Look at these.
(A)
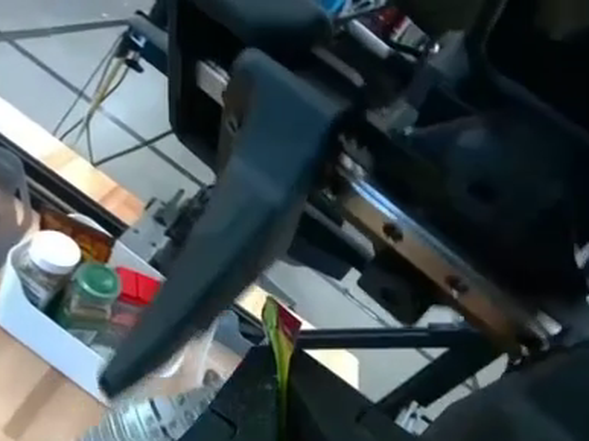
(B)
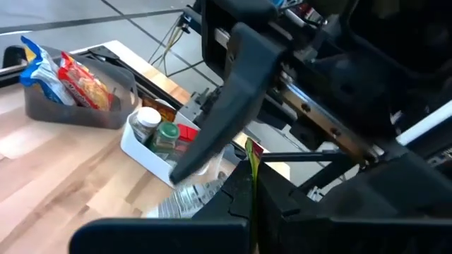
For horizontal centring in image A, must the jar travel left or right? right
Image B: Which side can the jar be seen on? left
